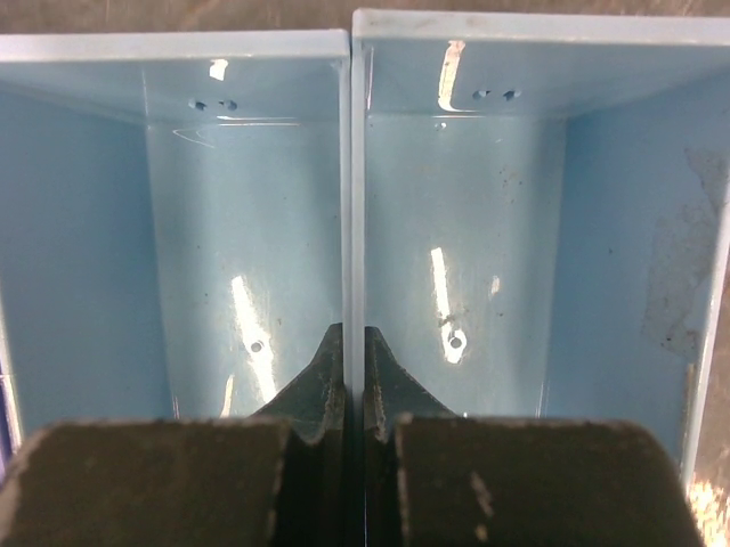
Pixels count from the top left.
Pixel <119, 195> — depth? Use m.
0.157 m.
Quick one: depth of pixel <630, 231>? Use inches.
5.5 in.
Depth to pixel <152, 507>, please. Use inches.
1.2 in.
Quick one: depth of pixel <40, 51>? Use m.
0.092 m.
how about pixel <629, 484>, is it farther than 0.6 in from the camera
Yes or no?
Yes.
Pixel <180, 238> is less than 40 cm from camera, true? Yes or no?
Yes.
